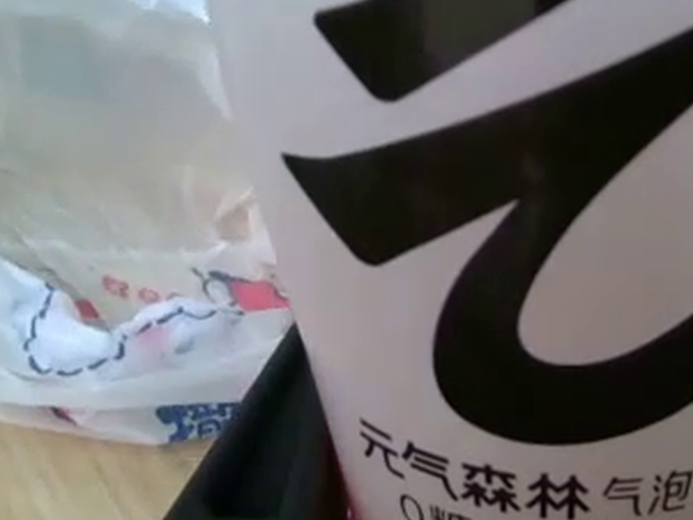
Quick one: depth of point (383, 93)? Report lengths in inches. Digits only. 2.2
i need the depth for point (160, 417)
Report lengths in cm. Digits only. 31.0
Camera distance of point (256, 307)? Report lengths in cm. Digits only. 44.3
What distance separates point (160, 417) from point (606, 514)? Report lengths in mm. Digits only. 261
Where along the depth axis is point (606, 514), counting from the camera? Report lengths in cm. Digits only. 7.0
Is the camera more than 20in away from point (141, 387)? nope
